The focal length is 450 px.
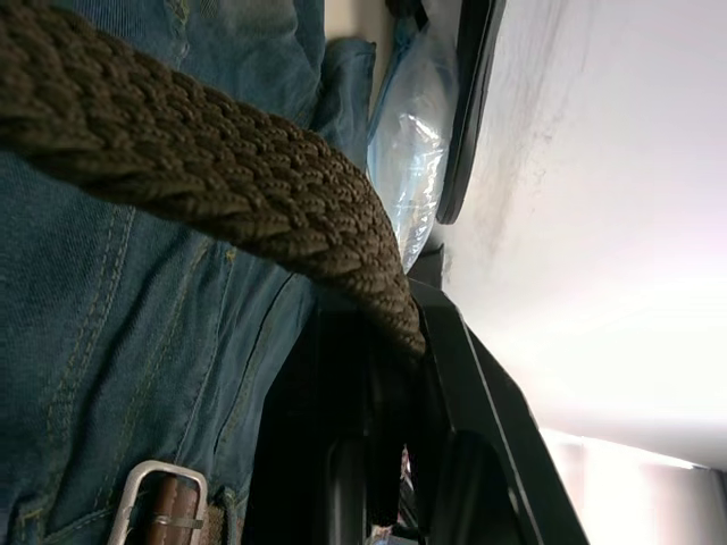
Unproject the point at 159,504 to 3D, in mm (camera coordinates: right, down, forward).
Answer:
(-90, 105, 200)

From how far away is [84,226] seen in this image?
0.524 ft

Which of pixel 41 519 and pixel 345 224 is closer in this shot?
pixel 345 224

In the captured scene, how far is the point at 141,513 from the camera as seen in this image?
0.194 m

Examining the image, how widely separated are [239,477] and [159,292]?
0.548 feet

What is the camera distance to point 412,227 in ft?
2.165

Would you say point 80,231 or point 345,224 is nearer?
point 345,224

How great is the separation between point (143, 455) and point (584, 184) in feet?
2.929

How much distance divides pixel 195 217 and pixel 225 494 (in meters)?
0.269

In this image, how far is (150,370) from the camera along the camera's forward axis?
0.658 feet

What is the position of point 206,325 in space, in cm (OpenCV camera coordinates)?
(-8.1, 2.8, 23.7)

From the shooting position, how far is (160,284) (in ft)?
0.656

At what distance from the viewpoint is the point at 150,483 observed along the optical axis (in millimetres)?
199

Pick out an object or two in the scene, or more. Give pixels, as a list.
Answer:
- braided belt [215, 169]

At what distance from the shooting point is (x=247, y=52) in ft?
0.819

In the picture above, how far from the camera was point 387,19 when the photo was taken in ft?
1.876

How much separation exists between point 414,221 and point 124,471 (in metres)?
0.518
